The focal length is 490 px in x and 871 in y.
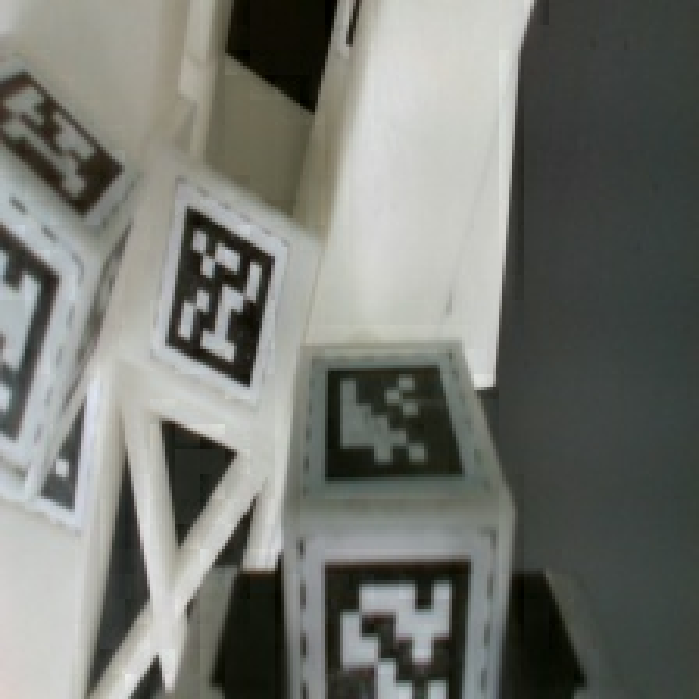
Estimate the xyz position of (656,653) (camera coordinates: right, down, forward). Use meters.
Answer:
(0.174, 0.101, 0.285)

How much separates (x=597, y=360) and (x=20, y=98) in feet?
0.77

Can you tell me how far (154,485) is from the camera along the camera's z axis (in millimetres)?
137

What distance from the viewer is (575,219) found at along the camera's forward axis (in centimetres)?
22.0

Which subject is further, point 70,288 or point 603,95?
point 603,95

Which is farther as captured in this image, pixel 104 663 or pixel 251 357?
pixel 104 663

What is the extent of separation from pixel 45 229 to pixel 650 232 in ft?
0.78

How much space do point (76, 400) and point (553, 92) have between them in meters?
0.19

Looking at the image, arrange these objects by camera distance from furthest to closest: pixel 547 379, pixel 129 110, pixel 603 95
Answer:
pixel 547 379, pixel 603 95, pixel 129 110

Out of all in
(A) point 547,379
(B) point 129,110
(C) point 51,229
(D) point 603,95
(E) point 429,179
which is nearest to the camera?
(C) point 51,229

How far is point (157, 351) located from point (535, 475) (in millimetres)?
195

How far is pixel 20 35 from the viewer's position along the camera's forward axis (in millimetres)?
93

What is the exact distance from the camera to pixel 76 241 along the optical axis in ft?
0.25

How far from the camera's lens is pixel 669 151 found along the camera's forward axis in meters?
0.22

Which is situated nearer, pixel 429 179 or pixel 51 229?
pixel 51 229

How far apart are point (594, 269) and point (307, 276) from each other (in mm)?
165

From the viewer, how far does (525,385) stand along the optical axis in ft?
0.78

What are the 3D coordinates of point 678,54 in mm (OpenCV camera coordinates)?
(137, -69, 209)

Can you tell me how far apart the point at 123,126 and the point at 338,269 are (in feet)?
0.17

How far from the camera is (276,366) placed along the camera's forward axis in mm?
119

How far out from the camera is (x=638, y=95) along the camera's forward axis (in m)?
0.21

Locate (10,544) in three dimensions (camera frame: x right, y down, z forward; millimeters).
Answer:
(-87, 29, 125)

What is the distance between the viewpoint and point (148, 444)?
0.431 ft
